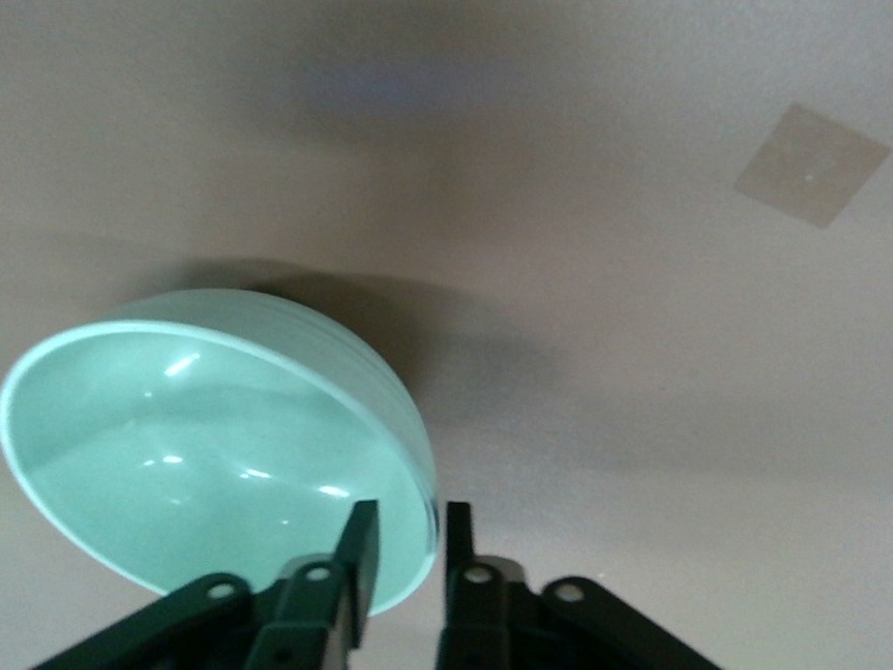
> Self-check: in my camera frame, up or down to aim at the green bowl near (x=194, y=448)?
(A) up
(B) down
A
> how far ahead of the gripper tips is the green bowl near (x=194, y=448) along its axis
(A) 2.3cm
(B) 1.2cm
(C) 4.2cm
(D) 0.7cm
C
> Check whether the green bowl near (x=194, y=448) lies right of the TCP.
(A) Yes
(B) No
B
